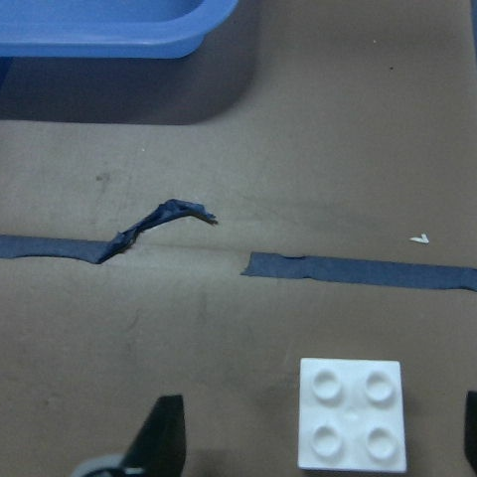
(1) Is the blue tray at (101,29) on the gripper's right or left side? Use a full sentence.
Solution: Relative to the gripper, the blue tray is on the left.
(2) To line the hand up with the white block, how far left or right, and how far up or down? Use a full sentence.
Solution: The lateral and vertical move bringing the gripper in line with the white block is 0.7 cm to the right and 1.1 cm up.
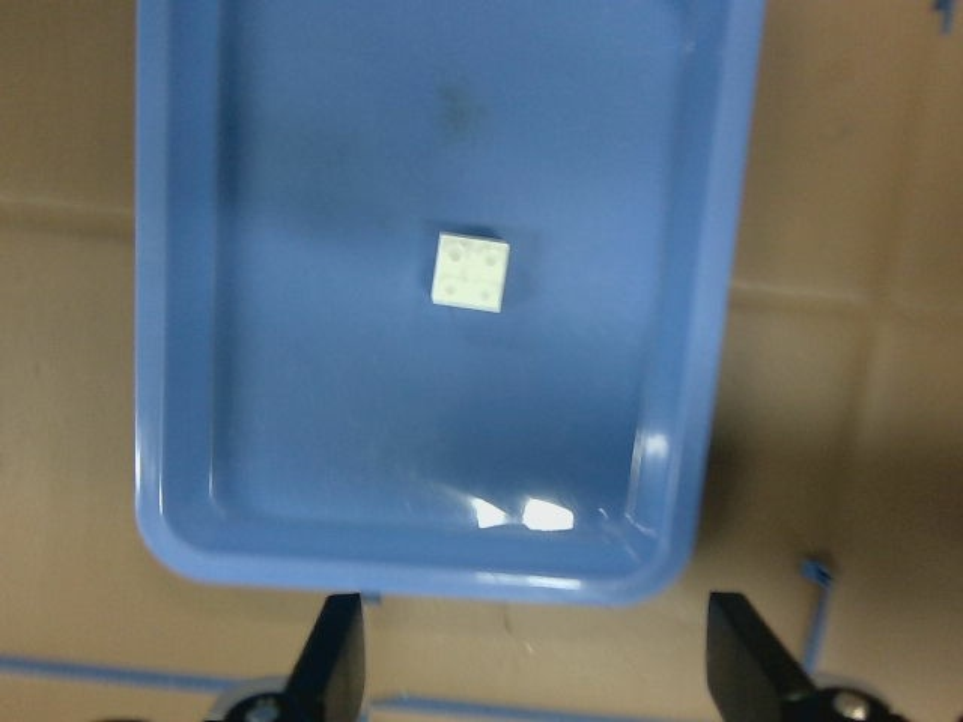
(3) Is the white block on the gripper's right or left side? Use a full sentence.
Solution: Relative to the gripper, the white block is on the left.
